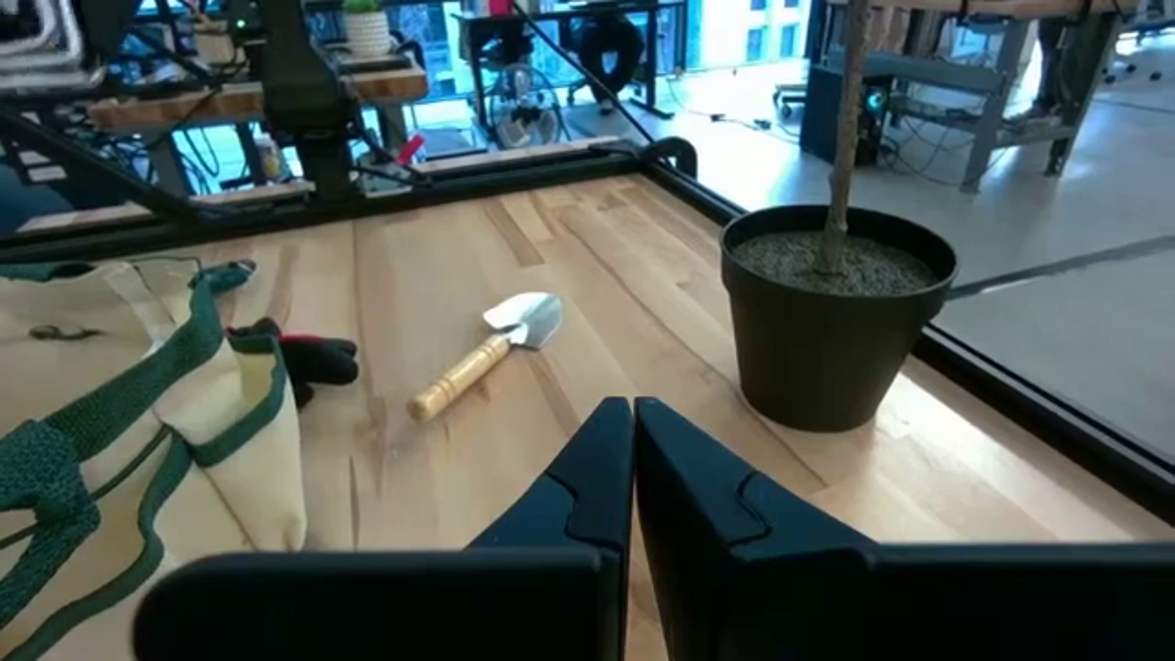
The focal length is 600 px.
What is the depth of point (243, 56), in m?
1.51
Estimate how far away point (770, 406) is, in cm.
34.9
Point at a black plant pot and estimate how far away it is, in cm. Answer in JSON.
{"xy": [836, 314], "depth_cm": 28.7}
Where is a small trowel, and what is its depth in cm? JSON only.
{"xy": [481, 358], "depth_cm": 39.1}
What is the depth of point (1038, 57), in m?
3.04
